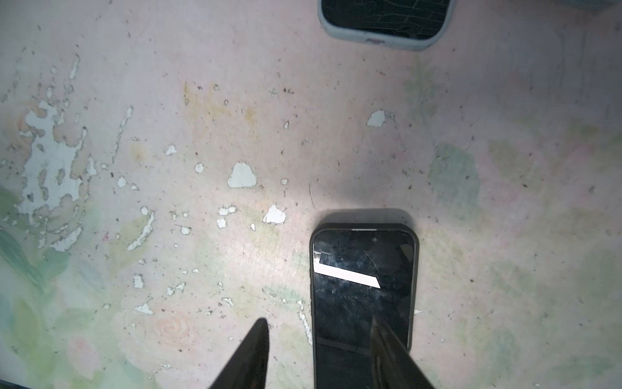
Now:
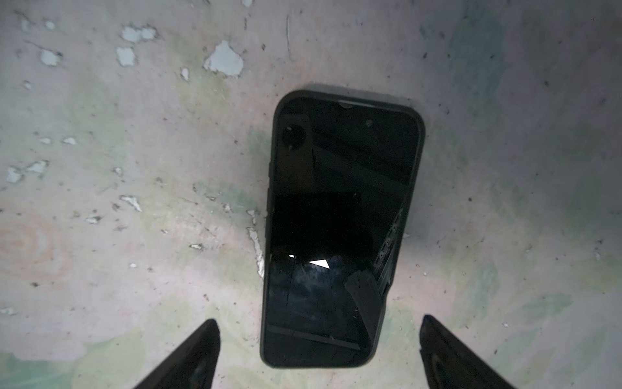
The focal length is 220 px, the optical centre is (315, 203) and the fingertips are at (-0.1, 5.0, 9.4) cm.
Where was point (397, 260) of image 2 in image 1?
[413, 330]
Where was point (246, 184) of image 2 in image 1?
[294, 285]
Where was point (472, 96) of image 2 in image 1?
[456, 206]
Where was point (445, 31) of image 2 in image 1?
[423, 169]
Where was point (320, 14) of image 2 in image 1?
[330, 178]
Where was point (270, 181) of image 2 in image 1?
[310, 280]
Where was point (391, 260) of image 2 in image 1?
[408, 331]
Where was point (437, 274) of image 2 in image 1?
[453, 340]
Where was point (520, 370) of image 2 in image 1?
out of view
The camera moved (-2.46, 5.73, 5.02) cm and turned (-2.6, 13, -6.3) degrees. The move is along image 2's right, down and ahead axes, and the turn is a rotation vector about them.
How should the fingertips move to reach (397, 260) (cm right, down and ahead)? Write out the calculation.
Same point in image 1: (413, 330)
Lens distortion: small, but non-square pixels can throw off triangulation
Estimated depth ≈ 13.7 cm
Right of the camera ≈ 5.1 cm
Down from the camera ≈ 3.3 cm
Offset = (right, down, depth) - fingertips = (5.1, 3.3, 13.7) - (-0.1, 5.0, 9.4) = (5.2, -1.7, 4.3) cm
Between the fingers? no
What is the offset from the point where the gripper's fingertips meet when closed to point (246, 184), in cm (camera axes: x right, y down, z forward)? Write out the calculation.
Same point in image 1: (294, 285)
Lens distortion: small, but non-square pixels can throw off triangulation
Estimated depth ≈ 11.6 cm
Right of the camera = (x - centre x) × depth / focal length = (246 - 315) × 11.6 / 220 = -3.6 cm
Down from the camera = (y - centre y) × depth / focal length = (184 - 203) × 11.6 / 220 = -1.0 cm
Offset = (right, down, depth) - fingertips = (-3.6, -1.0, 11.6) - (-0.1, 5.0, 9.4) = (-3.5, -6.0, 2.2) cm
Between the fingers? no
